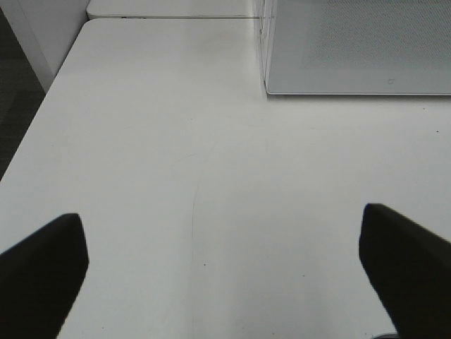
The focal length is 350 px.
Question: Before grasping the microwave at pixel (359, 46), what lateral and vertical alignment move is needed in mm?
Answer: right by 181, up by 42

Question: How far does the TCP still need to travel forward to reach the level of the microwave at pixel (359, 46) in mm?
Answer: 371

